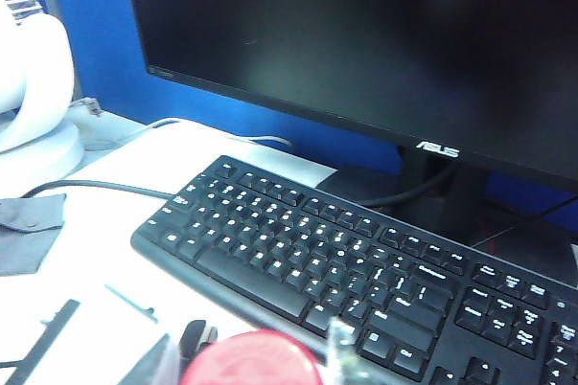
Question: Suppose the gripper slides to the right. Is it moving away from the grey cloth at <20, 228>? (yes/no)
Answer: yes

Question: If the gripper's fingertips can travel only 10cm, is the keyboard at <450, 321> within reach? (yes/no)
Answer: no

Question: The keyboard at <450, 321> stays where it is. Does the grey cloth at <20, 228> need to move up or down in the image to get there?
Answer: down

